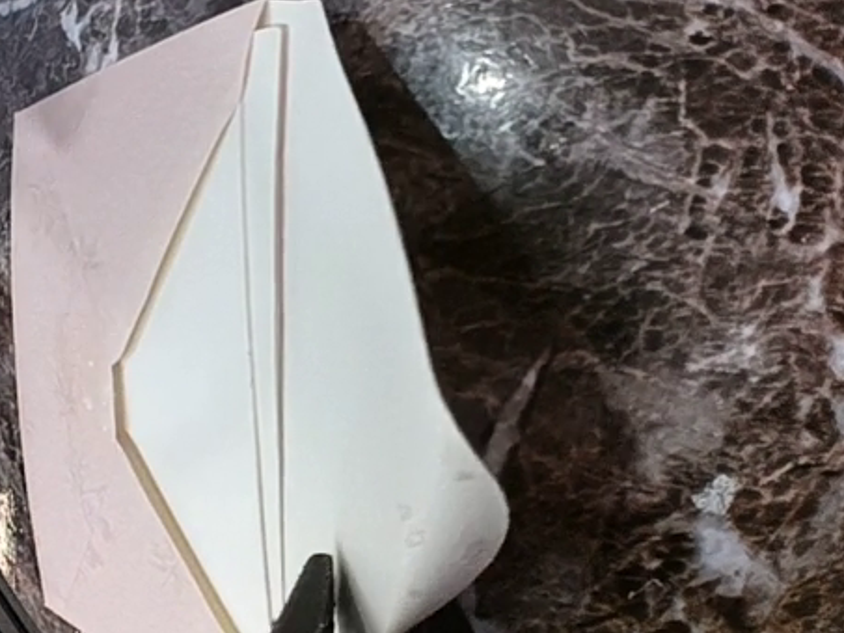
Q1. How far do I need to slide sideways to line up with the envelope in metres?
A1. 0.026 to the left

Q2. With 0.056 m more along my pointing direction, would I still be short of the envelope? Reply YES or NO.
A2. NO

